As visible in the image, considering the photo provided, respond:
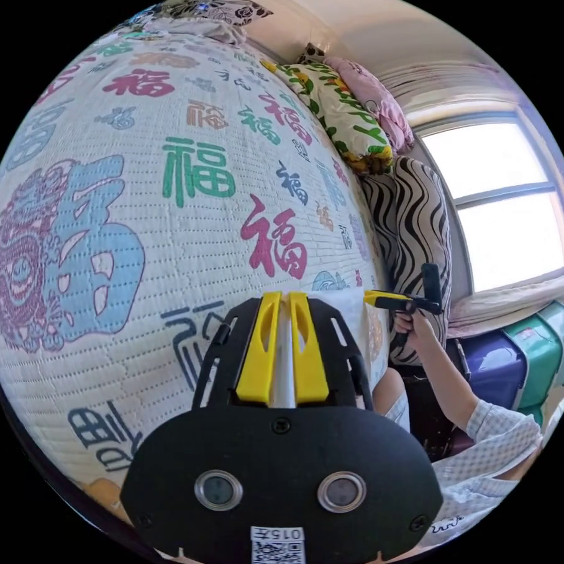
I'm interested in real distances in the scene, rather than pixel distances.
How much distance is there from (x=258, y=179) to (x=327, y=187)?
253 millimetres

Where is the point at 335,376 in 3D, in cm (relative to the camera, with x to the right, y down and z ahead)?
(2.2, 3.9, 6.4)

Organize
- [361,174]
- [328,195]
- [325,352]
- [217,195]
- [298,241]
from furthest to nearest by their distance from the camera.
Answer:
[361,174] > [328,195] > [298,241] > [217,195] > [325,352]

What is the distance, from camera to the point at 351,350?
7.5 centimetres

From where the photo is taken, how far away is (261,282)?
0.191m

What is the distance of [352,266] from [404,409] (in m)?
0.486

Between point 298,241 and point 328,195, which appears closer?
point 298,241

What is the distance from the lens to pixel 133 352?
0.092 meters

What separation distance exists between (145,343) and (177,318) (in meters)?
0.033

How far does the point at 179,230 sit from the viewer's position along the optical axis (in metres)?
0.137

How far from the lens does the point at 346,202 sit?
0.494 m

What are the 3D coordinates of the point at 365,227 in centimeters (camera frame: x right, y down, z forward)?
(32.9, -22.0, 62.6)

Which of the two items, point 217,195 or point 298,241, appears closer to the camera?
point 217,195

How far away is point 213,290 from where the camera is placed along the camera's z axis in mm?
150

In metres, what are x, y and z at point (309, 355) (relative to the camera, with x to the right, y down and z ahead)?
(0.013, 0.033, 0.075)

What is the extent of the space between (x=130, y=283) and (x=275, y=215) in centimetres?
18.7

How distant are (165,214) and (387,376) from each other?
0.694 meters

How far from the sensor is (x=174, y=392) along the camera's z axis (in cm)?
10.5

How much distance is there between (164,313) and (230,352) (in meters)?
0.079

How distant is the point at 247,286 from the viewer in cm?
17.8

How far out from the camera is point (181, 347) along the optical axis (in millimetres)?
119

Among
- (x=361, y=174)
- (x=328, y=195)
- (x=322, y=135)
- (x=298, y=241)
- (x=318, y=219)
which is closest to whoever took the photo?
(x=298, y=241)

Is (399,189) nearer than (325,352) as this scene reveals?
No
